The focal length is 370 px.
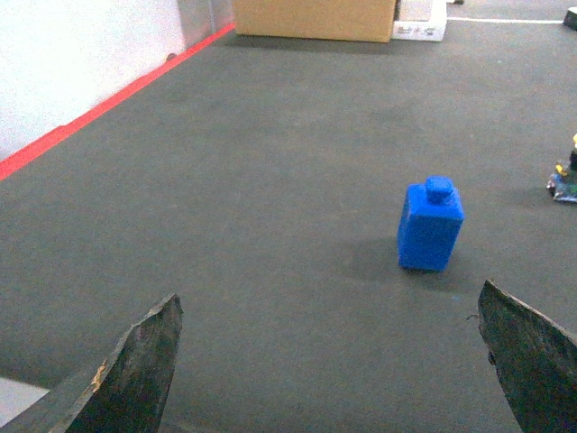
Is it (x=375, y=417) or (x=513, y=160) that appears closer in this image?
(x=375, y=417)

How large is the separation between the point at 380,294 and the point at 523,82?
0.69m

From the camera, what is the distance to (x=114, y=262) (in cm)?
37.9

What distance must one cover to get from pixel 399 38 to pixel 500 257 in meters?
0.88

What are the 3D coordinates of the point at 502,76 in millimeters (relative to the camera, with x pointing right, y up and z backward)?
(455, 331, -802)

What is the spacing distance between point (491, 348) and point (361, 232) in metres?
0.31

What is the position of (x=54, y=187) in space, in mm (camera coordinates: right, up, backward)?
(-328, 52, -492)

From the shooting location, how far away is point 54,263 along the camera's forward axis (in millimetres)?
380

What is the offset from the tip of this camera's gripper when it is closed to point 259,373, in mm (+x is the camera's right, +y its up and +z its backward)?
(-38, -94, -187)

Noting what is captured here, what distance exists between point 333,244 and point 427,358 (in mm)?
149

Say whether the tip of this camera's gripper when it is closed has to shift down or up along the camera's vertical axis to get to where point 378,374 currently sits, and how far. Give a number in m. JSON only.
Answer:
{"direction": "down", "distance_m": 0.094}

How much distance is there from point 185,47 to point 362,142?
27.44 inches

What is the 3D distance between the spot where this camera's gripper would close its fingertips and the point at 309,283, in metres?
0.26

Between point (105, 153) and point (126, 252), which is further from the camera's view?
point (105, 153)

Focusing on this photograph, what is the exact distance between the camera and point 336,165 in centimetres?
51.9

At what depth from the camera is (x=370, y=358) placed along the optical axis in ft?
0.96

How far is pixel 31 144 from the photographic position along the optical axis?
0.60 meters

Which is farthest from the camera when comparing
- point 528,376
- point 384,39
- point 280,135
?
point 384,39

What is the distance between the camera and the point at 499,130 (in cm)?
59.9

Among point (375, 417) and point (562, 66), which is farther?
point (562, 66)

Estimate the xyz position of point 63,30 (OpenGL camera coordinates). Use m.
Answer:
(-0.412, 0.347, -0.643)

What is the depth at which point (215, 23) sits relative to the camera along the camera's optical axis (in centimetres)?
113.7

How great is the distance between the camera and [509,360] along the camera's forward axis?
0.09 metres

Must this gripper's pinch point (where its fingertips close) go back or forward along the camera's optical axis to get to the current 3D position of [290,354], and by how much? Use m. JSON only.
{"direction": "forward", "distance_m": 0.198}

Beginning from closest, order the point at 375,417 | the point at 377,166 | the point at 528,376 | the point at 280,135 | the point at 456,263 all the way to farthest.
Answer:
the point at 528,376 < the point at 375,417 < the point at 456,263 < the point at 377,166 < the point at 280,135

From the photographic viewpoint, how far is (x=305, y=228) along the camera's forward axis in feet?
1.36

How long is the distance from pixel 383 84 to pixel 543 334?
2.547 feet
